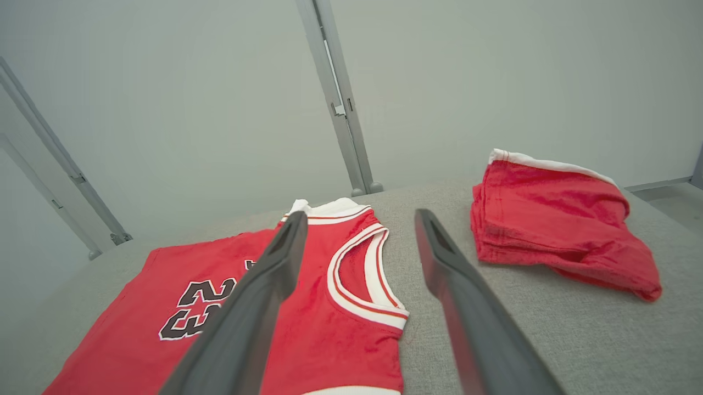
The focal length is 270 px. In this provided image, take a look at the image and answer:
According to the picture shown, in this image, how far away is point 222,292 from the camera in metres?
0.344

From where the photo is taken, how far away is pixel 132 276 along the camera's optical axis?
1.474 ft

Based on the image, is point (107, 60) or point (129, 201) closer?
point (107, 60)

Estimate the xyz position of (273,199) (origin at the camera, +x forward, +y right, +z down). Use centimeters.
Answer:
(87.6, -25.1, 1.0)

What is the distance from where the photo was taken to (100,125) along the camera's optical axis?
814 mm

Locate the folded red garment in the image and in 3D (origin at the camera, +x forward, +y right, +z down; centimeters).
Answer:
(559,219), at (26.8, 21.1, 2.3)

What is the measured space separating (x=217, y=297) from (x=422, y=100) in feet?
2.042

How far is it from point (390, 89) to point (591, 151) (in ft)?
1.863

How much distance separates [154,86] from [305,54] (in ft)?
1.471

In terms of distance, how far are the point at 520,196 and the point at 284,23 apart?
632mm

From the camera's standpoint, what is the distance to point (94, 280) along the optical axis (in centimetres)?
48.2

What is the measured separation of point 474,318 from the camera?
2.61 inches

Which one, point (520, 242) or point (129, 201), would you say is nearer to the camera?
point (520, 242)

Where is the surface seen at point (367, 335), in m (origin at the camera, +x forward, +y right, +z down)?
(0.235, 0.014, 0.122)

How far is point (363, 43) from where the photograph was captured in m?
0.642

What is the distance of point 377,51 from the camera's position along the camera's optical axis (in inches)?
25.52

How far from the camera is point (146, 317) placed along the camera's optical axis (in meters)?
0.341

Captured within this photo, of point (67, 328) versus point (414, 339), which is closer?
point (414, 339)
